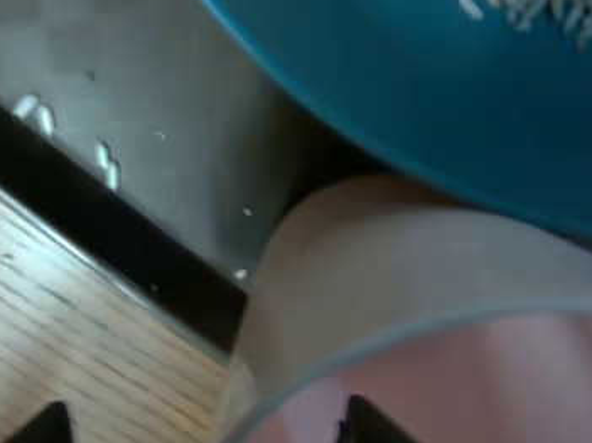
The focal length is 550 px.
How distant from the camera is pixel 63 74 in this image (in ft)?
0.409

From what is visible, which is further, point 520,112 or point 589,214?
point 520,112

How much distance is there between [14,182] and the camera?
0.129 metres

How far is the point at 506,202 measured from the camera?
9.5cm

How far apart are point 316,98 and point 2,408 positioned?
0.462 feet

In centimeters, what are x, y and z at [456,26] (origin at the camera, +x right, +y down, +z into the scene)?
(3.2, -4.0, 12.2)

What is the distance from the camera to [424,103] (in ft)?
0.361

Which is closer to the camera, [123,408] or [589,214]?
[589,214]

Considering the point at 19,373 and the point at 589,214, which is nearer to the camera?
the point at 589,214

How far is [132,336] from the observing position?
15.1 cm

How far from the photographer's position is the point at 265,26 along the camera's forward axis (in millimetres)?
87

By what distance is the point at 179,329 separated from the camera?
0.149 m

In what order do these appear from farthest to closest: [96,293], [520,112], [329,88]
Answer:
[96,293], [520,112], [329,88]

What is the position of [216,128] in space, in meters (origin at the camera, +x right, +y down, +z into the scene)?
(-0.019, -0.022, 0.132)

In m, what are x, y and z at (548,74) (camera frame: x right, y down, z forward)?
(0.051, -0.030, 0.125)

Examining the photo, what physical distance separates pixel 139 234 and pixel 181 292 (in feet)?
0.064

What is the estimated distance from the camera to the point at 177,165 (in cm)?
13.4

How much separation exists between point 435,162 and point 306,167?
4.8 cm

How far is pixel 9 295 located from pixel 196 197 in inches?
2.45

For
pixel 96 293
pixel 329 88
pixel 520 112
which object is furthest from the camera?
pixel 96 293

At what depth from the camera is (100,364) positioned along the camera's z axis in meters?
0.153

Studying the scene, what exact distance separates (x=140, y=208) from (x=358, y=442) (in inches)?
3.19
